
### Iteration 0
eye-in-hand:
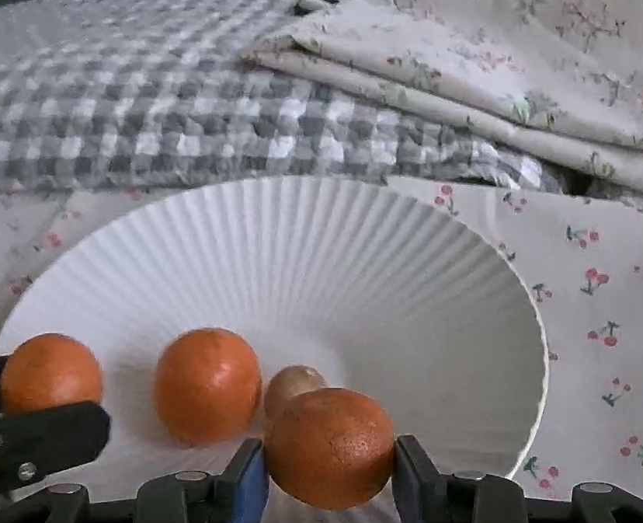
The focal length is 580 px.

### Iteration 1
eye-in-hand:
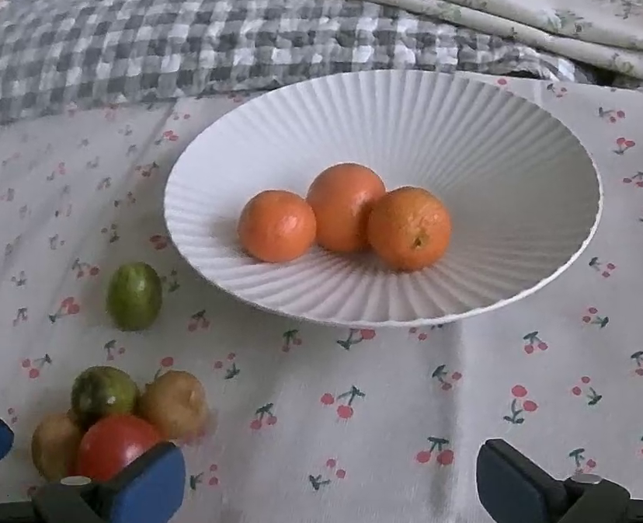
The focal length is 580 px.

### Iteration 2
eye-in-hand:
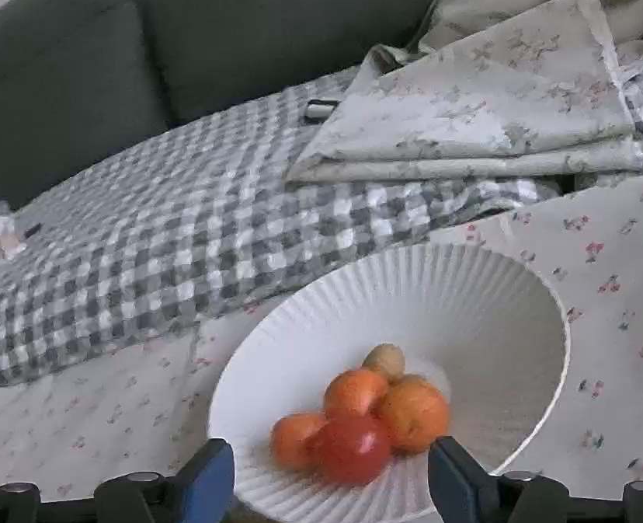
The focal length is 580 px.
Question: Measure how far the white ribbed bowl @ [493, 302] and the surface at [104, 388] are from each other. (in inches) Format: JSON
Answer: {"value_in": 13.8}

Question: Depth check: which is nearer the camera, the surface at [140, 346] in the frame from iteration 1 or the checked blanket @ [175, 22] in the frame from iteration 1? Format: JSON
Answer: {"value": "surface at [140, 346] in the frame from iteration 1"}

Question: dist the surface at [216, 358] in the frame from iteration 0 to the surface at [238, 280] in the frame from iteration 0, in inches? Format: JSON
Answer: {"value_in": 3.1}

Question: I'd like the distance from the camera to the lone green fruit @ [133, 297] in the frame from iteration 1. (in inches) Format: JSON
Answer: {"value_in": 10.2}

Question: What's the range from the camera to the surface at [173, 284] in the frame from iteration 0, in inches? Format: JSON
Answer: {"value_in": 10.5}

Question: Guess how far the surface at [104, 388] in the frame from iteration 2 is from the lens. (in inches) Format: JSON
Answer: {"value_in": 19.4}

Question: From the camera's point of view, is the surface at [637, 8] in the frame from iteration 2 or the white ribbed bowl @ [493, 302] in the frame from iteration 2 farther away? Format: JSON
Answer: {"value": "surface at [637, 8] in the frame from iteration 2"}

